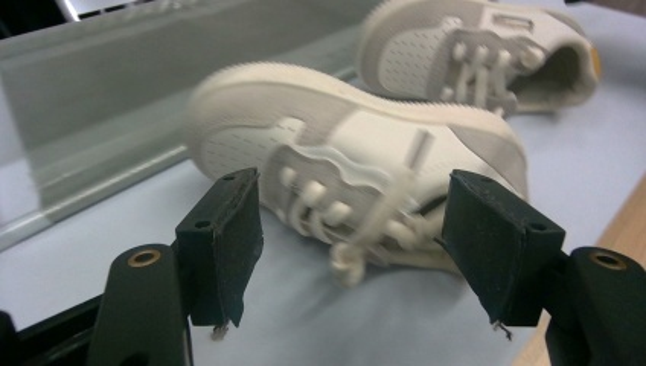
I'd like to know which is nearer the camera: the point at (x=521, y=221) or the point at (x=392, y=99). -> The point at (x=521, y=221)
Measure the straight-line distance from the point at (x=43, y=55) to the point at (x=639, y=144). -> 49.1 cm
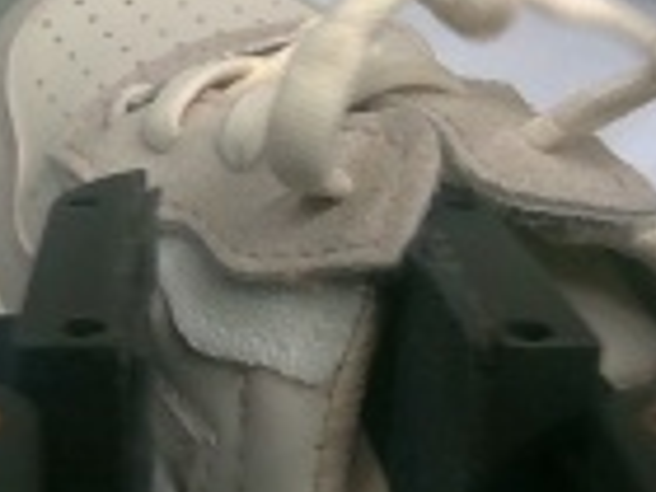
Measure the straight-line distance from the point at (x=545, y=175) to the point at (x=583, y=391). -> 2.9 cm
